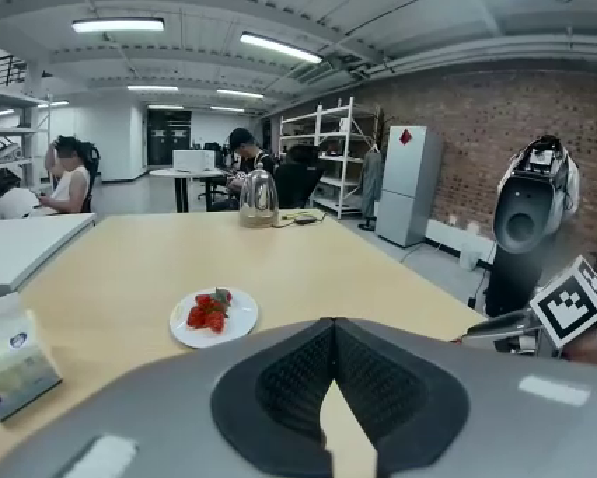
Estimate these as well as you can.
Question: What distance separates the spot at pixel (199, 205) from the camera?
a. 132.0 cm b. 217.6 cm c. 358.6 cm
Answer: c.

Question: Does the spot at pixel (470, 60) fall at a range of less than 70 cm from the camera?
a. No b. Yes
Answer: a.

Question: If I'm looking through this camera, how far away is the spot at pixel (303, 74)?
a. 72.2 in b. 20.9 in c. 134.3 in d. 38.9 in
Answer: c.

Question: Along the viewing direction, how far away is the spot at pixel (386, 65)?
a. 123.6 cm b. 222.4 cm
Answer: b.

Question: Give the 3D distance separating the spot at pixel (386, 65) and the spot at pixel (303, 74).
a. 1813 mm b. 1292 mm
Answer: a.

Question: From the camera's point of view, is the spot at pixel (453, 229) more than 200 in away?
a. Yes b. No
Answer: b.

